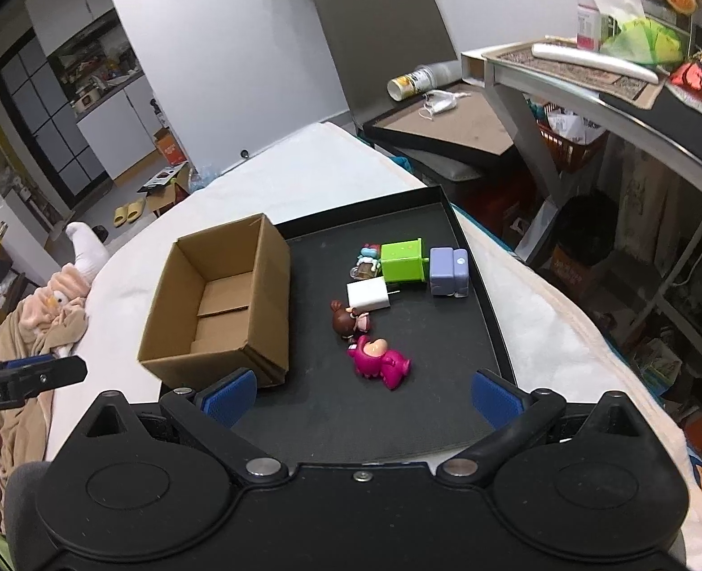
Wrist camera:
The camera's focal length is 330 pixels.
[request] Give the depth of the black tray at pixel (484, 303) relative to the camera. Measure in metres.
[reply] 0.352
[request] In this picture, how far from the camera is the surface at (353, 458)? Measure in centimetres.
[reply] 30.3
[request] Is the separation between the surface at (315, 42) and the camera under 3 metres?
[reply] yes
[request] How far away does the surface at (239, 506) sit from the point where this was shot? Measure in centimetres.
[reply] 4.5
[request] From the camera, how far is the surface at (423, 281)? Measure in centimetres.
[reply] 38.6
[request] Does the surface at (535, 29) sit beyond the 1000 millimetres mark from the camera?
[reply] no
